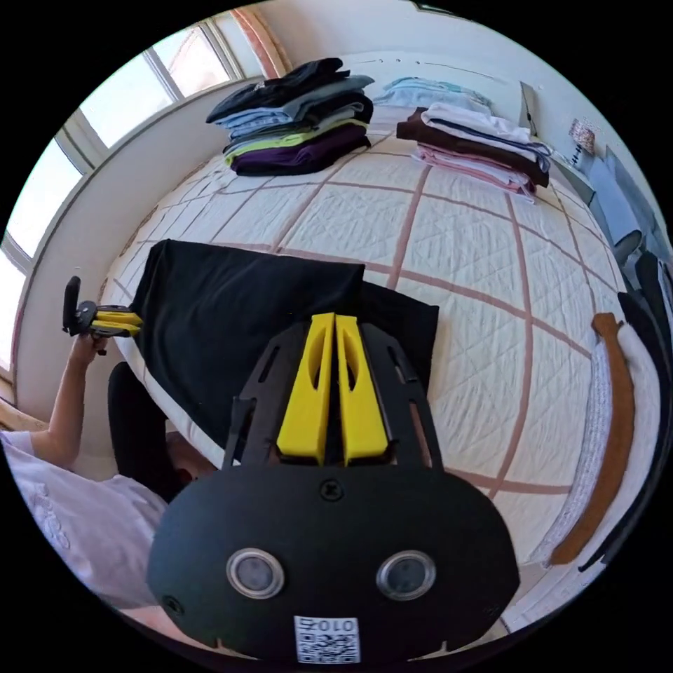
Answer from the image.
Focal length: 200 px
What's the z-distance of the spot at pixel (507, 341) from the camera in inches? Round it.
Roughly 6 inches.
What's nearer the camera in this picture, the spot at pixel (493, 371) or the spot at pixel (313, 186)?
The closer one is the spot at pixel (493, 371).
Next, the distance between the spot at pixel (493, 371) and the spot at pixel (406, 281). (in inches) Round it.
My estimate is 5 inches.
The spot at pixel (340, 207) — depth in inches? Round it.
I'd say 10 inches.
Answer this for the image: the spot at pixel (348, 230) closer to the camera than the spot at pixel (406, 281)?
Nope.
